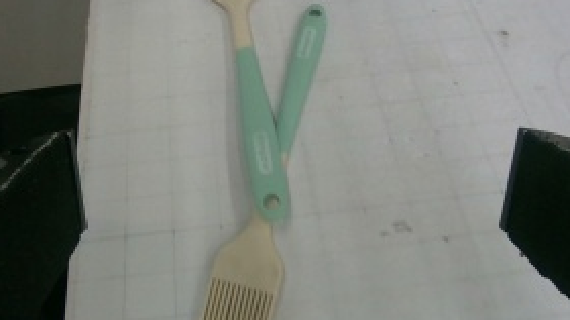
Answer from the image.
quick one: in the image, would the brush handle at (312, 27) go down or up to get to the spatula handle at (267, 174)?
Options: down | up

down

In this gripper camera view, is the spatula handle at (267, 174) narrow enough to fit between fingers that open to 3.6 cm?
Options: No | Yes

Yes

